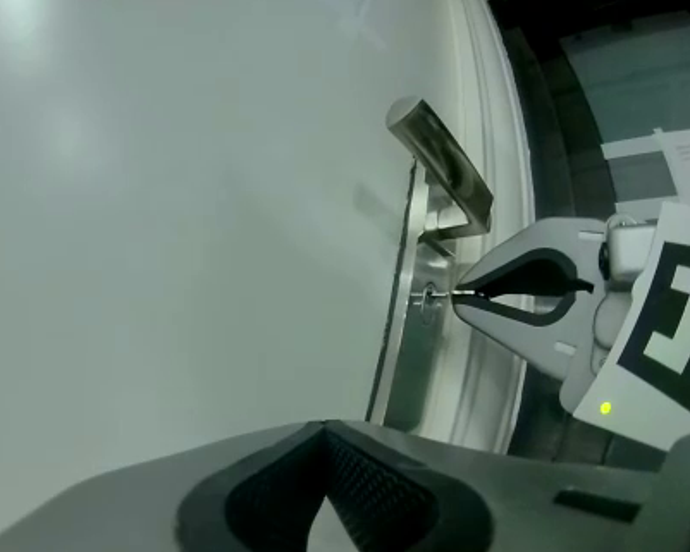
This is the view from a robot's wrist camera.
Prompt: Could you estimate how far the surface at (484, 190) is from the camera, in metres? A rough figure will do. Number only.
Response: 0.17

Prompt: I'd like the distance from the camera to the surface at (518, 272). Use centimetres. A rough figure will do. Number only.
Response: 16

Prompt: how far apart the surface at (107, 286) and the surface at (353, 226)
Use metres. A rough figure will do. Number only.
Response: 0.15

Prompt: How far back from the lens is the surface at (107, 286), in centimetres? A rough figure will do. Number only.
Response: 9

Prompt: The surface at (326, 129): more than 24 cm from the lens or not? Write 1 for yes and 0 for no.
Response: 0

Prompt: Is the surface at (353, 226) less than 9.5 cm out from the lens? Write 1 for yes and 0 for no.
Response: 0

